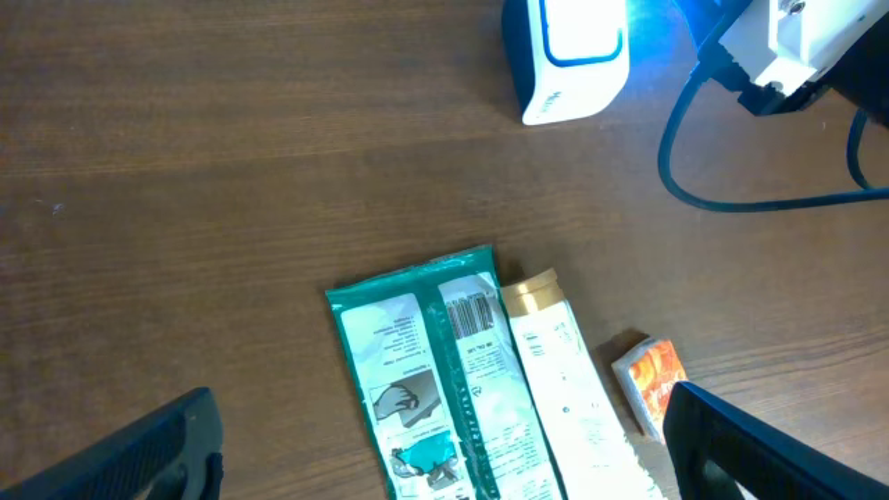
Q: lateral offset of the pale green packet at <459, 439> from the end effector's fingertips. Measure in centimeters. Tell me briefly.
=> Looks like 1.0 centimetres right.
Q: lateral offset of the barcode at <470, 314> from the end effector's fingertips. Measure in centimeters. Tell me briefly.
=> Looks like 1.9 centimetres right.
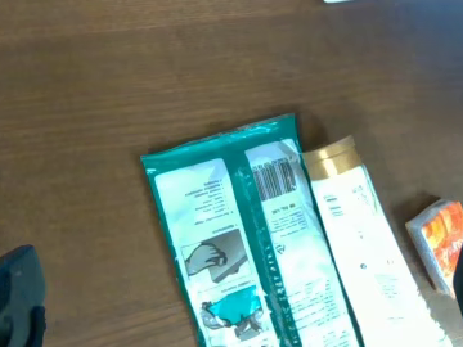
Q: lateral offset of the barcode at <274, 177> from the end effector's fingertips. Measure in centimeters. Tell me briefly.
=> Looks like 1.9 centimetres right.
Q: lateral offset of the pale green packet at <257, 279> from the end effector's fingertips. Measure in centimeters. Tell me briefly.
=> Looks like 0.4 centimetres right.
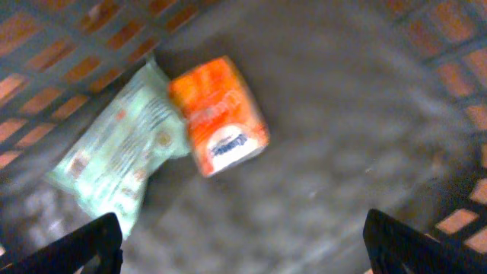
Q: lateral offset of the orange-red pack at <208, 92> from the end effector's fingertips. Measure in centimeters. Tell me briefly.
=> Looks like 2.5 centimetres left.
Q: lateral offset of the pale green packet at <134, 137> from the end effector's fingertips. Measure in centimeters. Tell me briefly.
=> Looks like 7.5 centimetres left.
